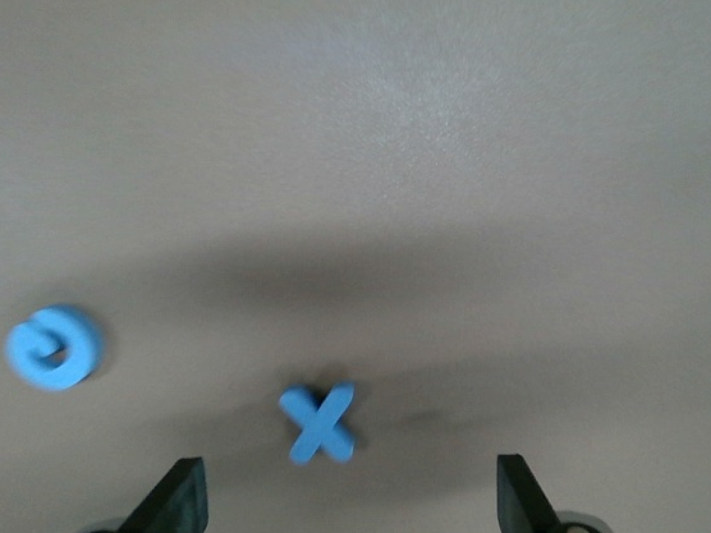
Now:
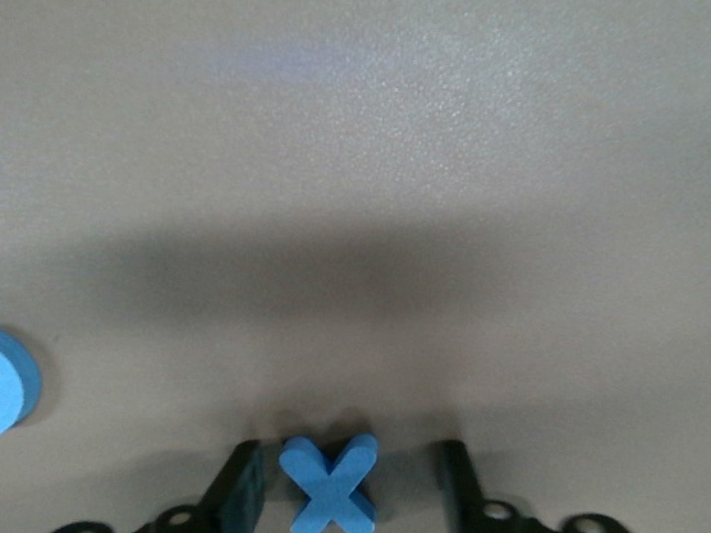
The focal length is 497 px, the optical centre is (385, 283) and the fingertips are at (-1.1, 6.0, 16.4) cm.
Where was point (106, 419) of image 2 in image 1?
[152, 375]
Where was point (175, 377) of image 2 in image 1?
[208, 344]
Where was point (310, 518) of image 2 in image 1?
[303, 445]
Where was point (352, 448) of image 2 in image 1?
[334, 391]
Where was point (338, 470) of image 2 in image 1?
[323, 408]
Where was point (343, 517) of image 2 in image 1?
[328, 444]
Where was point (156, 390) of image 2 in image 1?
[194, 354]
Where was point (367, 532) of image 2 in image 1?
[347, 455]
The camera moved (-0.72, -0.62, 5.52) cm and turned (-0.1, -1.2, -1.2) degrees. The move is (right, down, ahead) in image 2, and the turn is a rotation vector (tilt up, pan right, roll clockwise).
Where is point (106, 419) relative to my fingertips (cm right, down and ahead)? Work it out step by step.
Same point in image 1: (152, 375)
Lens distortion: small
Without the rotation = (152, 375) rotated by (0.1, 1.2, 1.2) degrees = (163, 368)
Parallax in x = 163 - 106 = 57 px
Pixels from centre = 163 - 385 = -222 px
Depth = (focal length × move right - pixels from centre × move ahead) / parallax = (497 × (-0.72) - (-222) × 5.52) / 57 = (-357.84 - (-1225.44)) / 57 = 867.6 / 57 = 15.2 cm
Right of the camera ≈ -8.6 cm
Down from the camera ≈ 4.3 cm
From the fingertips = (right, down, depth) - fingertips = (-8.6, 4.3, 15.2) - (-1.1, 6.0, 16.4) = (-7.5, -1.7, -1.2) cm
Would the fingertips close on that exact spot? no
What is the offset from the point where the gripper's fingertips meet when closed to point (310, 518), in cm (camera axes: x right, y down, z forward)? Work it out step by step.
Same point in image 1: (303, 445)
Lens distortion: small
Without the rotation = (303, 445) rotated by (0.1, 1.2, 1.2) degrees = (310, 442)
Parallax in y = 442 - 518 = -76 px
Pixels from centre = 442 - 283 = 159 px
Depth = (focal length × move down - pixels from centre × move ahead) / parallax = (497 × (-0.62) - 159 × 5.52) / (-76) = (-308.14 - 877.68) / (-76) = -1185.82 / (-76) = 15.6 cm
Right of the camera = (x - centre x) × depth / focal length = (310 - 385) × 15.6 / 497 = -2.4 cm
Down from the camera = (y - centre y) × depth / focal length = (518 - 283) × 15.6 / 497 = 7.4 cm
From the fingertips = (right, down, depth) - fingertips = (-2.4, 7.4, 15.6) - (-1.1, 6.0, 16.4) = (-1.3, 1.4, -0.8) cm
Would the fingertips close on that exact spot? maybe
